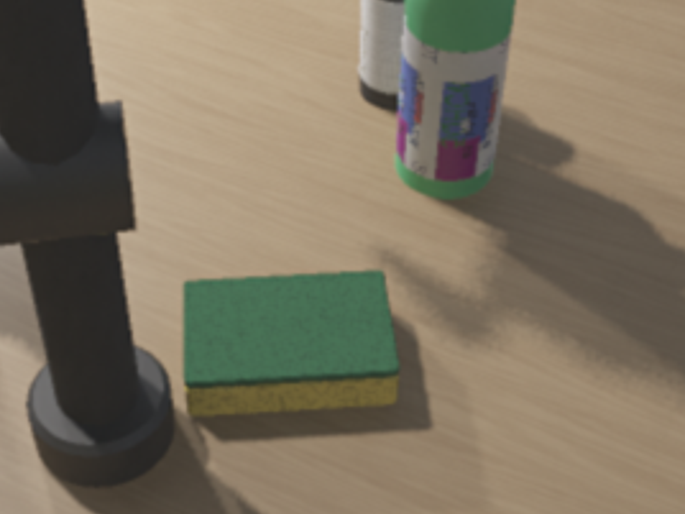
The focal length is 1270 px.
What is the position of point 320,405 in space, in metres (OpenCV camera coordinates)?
(-0.011, 0.078, 0.668)

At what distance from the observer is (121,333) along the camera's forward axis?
0.586m

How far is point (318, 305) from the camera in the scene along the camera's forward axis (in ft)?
2.239

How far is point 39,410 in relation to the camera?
62.4cm

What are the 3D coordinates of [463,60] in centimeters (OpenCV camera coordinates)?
(6.7, -10.9, 70.6)

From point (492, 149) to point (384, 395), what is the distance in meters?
0.188

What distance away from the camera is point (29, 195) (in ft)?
1.639

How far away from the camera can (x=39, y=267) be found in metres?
0.541

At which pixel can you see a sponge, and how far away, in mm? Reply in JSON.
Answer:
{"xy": [287, 343], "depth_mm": 664}

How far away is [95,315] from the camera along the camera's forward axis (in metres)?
0.564

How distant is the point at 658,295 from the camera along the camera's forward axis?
733mm

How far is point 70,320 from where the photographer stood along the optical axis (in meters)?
0.563
